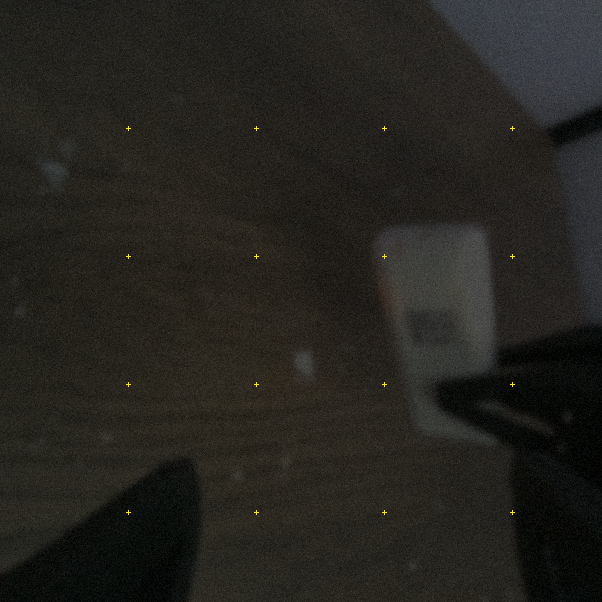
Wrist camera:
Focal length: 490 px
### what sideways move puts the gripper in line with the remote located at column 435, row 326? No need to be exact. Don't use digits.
four centimetres right

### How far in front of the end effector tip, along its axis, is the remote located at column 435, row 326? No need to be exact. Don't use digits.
fourteen centimetres

